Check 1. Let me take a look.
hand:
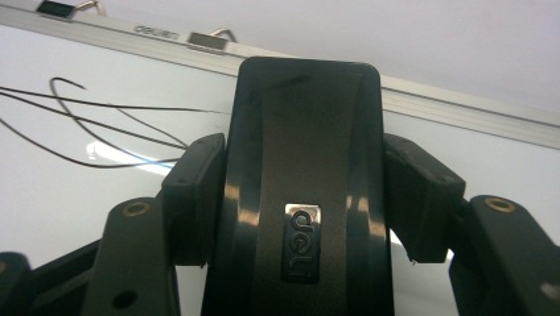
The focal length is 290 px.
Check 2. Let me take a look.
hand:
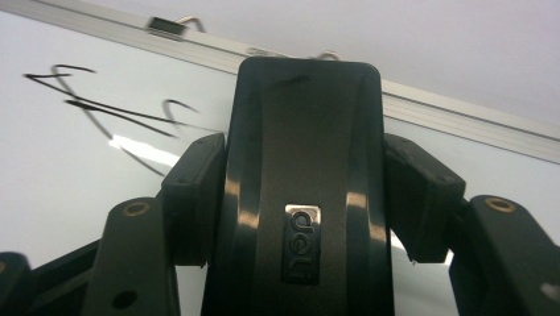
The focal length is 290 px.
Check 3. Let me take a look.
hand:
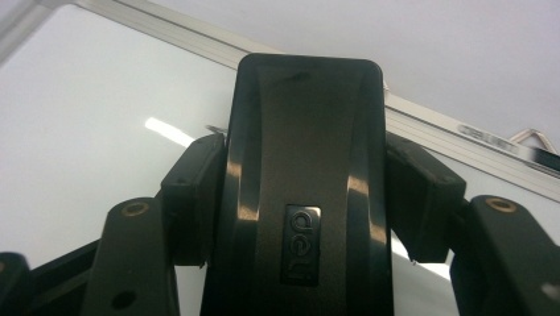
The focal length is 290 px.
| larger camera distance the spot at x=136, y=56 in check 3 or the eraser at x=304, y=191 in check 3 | spot at x=136, y=56 in check 3 |
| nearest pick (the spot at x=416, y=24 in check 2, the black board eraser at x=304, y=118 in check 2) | black board eraser at x=304, y=118 in check 2 |
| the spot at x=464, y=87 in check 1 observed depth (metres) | 0.144 |
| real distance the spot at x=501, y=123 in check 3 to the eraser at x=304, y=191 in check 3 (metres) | 0.112 |
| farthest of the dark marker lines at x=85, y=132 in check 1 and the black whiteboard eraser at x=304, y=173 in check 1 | dark marker lines |
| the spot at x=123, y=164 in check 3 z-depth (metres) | 0.120 |
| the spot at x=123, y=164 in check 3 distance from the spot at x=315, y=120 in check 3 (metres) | 0.084 |
